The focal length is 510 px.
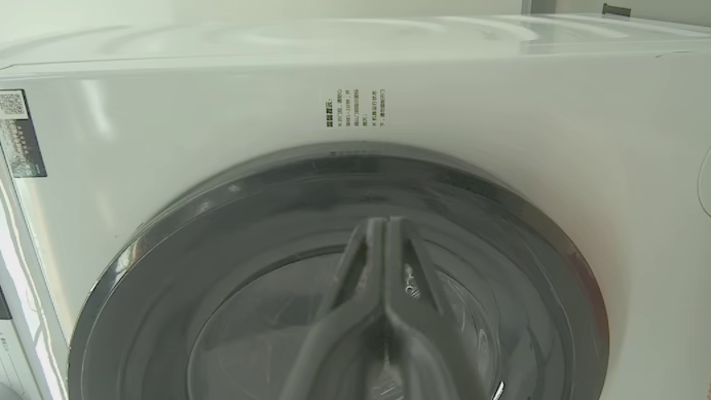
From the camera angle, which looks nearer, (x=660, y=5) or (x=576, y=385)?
(x=576, y=385)

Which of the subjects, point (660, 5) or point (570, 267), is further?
point (660, 5)

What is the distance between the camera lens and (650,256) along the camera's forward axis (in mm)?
461

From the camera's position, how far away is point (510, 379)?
1.576ft

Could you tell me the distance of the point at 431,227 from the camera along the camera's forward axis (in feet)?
1.36

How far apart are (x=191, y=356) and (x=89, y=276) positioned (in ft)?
0.36

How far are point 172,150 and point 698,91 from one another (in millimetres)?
431

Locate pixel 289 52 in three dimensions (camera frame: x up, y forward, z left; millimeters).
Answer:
(118, 425, 53)

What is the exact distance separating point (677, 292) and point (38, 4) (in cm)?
110.4

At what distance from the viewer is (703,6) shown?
0.60 metres

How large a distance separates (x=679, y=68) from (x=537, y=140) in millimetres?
132

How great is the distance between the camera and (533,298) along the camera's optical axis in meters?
0.44

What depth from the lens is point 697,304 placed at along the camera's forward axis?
486 millimetres

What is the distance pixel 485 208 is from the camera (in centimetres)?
40.4

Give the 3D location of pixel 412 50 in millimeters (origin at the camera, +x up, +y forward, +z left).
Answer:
(122, 420, -47)

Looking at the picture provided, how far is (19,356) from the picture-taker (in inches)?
20.32

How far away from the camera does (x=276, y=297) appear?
47.7cm

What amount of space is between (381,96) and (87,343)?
12.35 inches

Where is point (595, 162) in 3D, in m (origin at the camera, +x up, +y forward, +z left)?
(0.032, 0.423, -0.207)

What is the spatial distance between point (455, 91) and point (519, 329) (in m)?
0.23
